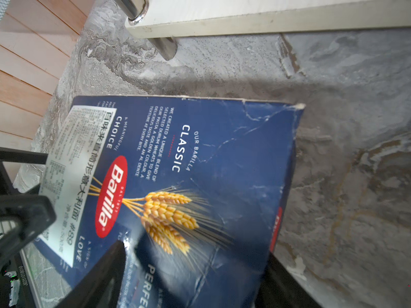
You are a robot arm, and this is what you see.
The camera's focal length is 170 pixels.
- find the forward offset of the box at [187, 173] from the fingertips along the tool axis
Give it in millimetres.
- roughly 16mm
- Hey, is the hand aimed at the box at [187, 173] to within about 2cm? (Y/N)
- N
